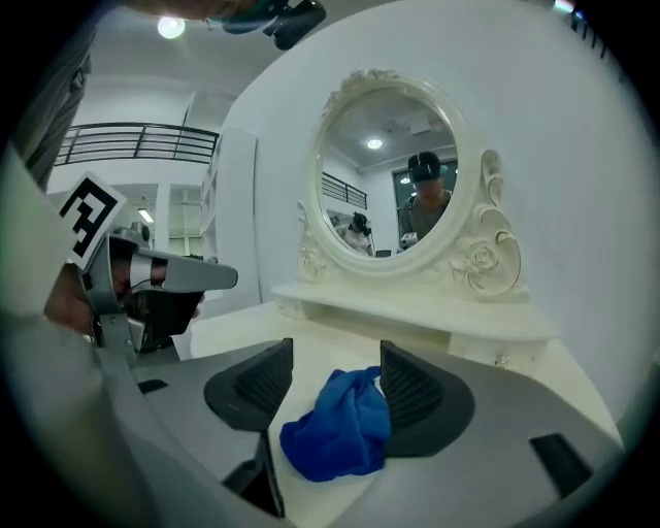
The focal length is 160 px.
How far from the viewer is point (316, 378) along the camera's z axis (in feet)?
0.642

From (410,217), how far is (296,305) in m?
0.432

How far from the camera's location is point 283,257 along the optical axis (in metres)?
0.796

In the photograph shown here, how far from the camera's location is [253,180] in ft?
3.185

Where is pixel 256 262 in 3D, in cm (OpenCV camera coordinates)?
(-53.0, -1.8, 102.4)

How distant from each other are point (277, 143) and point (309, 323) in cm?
95.6

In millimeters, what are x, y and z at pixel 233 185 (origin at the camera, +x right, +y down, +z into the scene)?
(-660, -532, 878)

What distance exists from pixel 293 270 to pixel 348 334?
19.35 inches

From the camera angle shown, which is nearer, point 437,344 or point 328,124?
point 437,344

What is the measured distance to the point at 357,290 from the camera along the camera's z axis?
46.9 centimetres

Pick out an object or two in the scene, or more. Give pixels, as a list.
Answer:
- cloth (339, 427)

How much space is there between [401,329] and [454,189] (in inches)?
13.05

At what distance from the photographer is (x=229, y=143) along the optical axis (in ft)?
2.664

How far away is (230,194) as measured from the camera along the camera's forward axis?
0.871 meters

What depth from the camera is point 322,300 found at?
1.411 ft

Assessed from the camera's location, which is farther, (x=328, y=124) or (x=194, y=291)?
(x=328, y=124)

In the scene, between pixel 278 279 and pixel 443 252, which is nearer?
pixel 443 252

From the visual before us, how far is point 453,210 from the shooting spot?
0.289 metres
